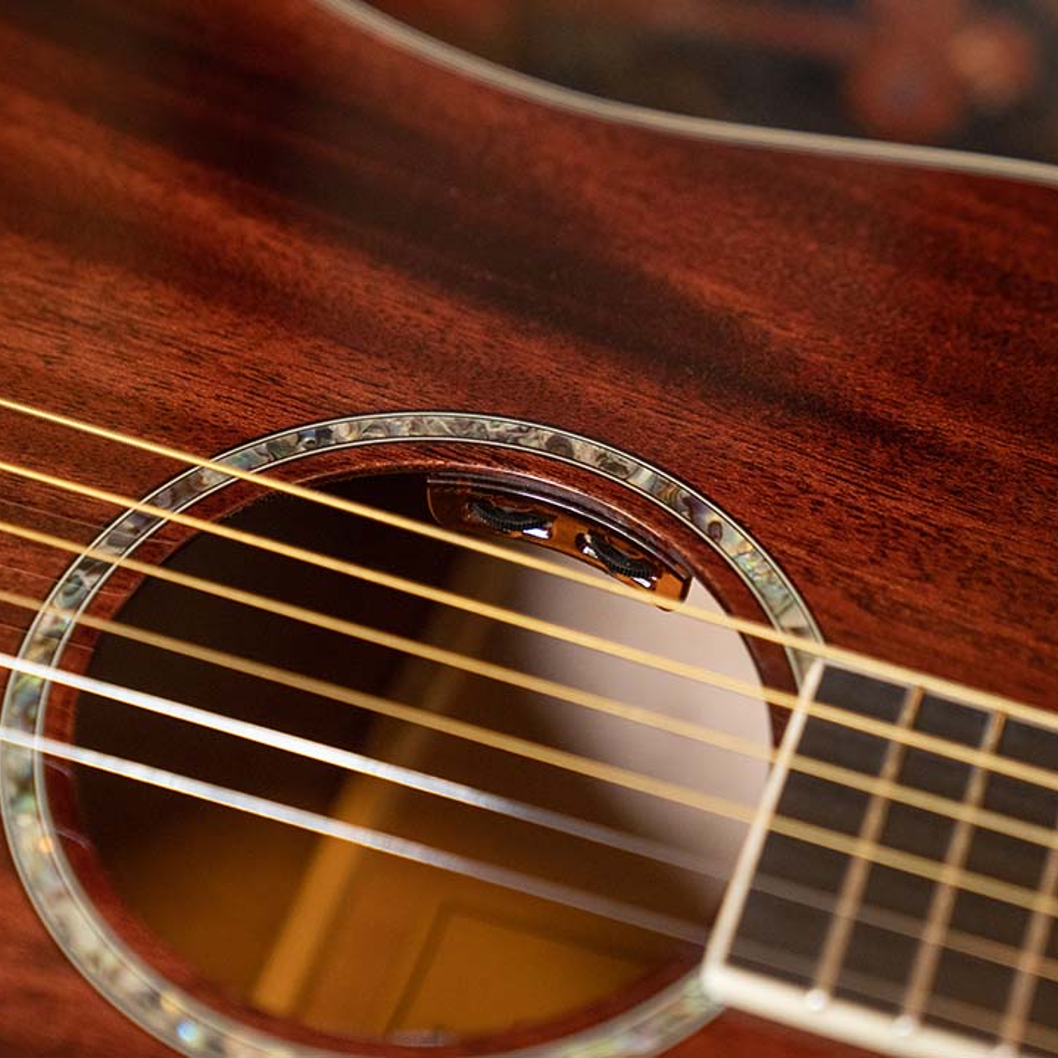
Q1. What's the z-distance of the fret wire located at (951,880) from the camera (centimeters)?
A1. The z-distance from the camera to the fret wire located at (951,880) is 30.3 cm.

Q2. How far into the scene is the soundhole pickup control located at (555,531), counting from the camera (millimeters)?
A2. The depth of the soundhole pickup control located at (555,531) is 350 mm.

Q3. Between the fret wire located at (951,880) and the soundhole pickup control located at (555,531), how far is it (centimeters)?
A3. The distance of the soundhole pickup control located at (555,531) from the fret wire located at (951,880) is about 8.7 cm.

